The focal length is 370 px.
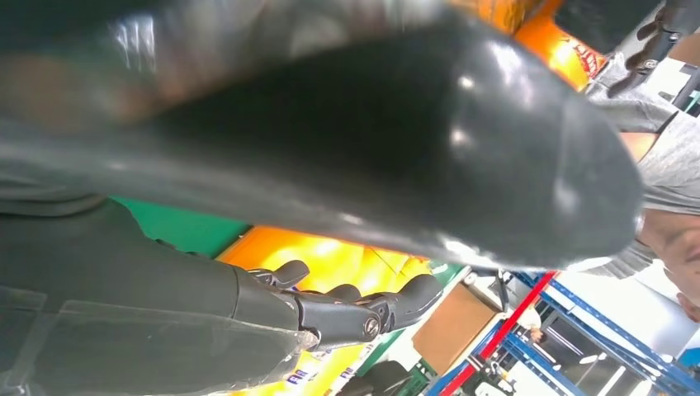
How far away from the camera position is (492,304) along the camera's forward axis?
0.939 metres

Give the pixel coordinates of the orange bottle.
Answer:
(329,259)
